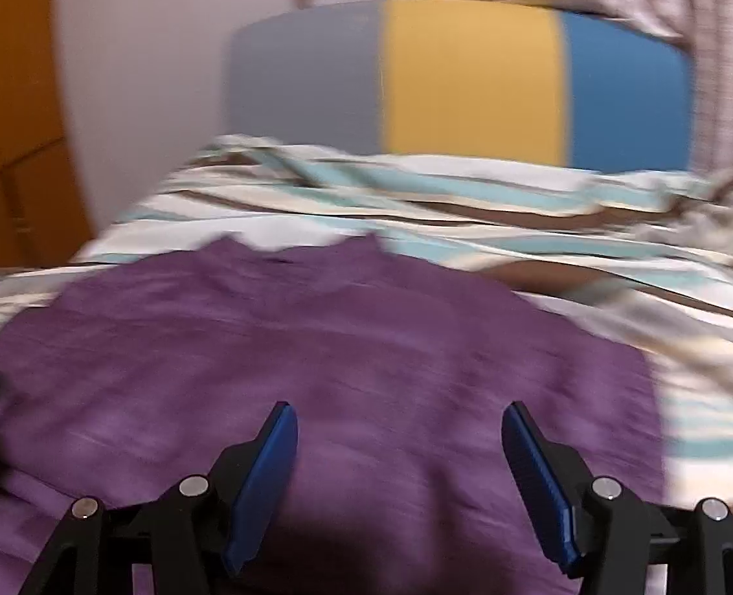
### If you stretched a string from the point at 333,133 straight to the point at 196,405, how long would it be? Roughly is fine.
67 cm

### Which one is more distant from the lens: the point at 114,175 or the point at 333,133?
the point at 114,175

### Need depth of the point at 552,319 from the camera. Roughly is fine.
25 cm

### Tell me the distance from the viewpoint to the point at 290,26. Roughly is fine.
71 cm

